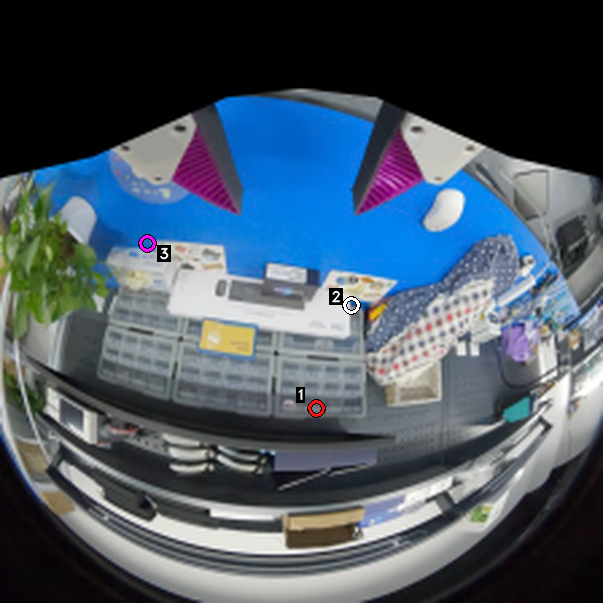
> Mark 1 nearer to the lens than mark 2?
yes
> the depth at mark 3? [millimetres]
Depth: 524 millimeters.
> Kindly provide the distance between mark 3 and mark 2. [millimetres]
Estimated: 682 millimeters.
